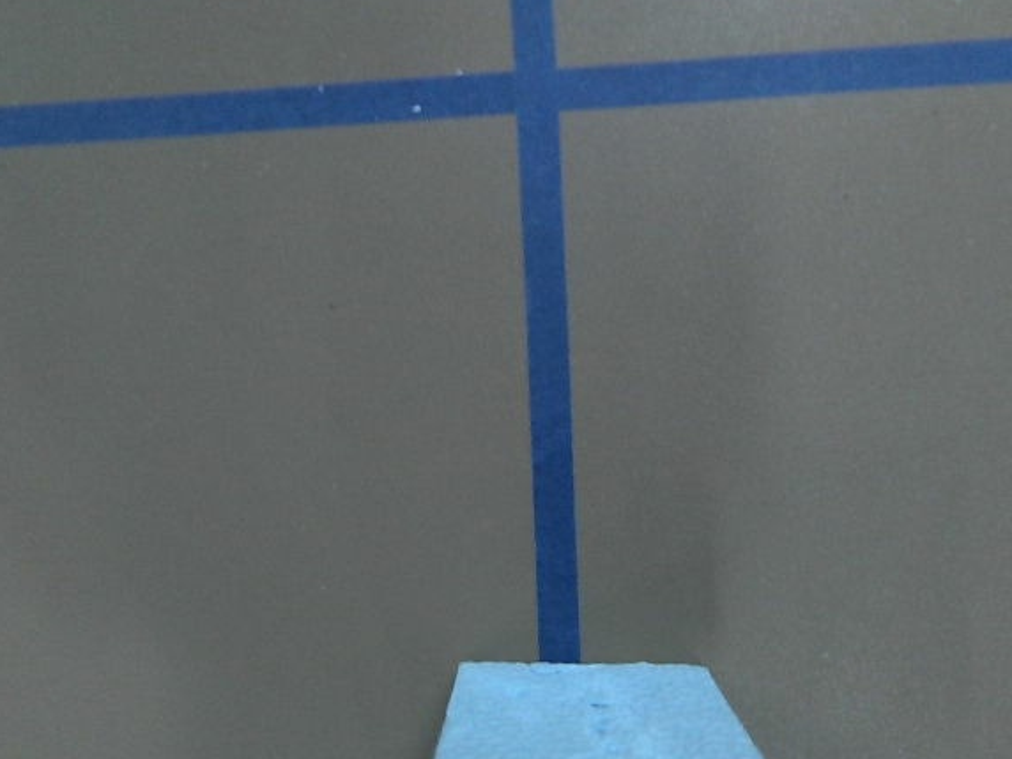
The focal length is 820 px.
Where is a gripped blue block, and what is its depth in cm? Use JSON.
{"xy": [556, 754], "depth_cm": 14.4}
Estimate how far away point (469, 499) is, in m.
0.20
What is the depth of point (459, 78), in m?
0.20
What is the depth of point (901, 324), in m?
0.19
